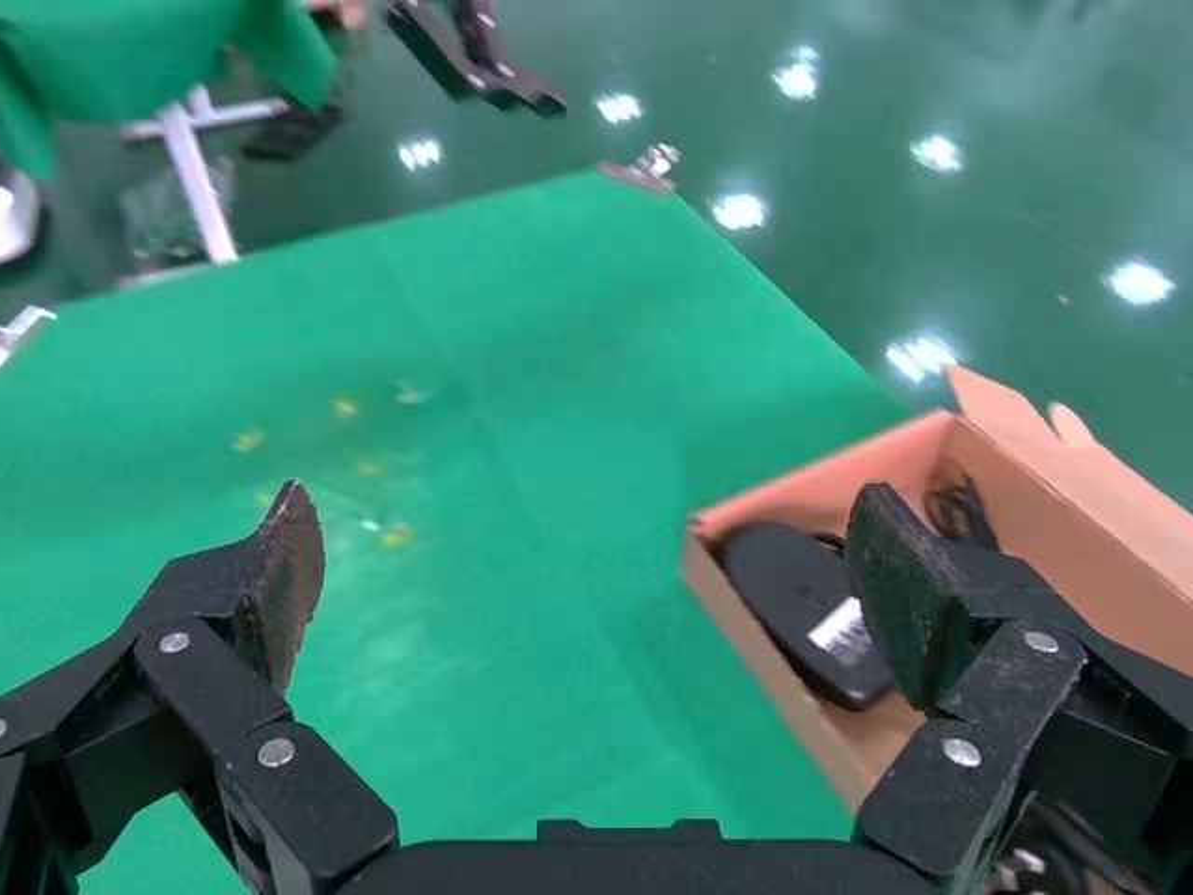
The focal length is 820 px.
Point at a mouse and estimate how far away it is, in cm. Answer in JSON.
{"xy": [806, 597], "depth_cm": 39.0}
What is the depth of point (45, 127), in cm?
149.4
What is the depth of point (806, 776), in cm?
37.1
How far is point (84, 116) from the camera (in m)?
1.50
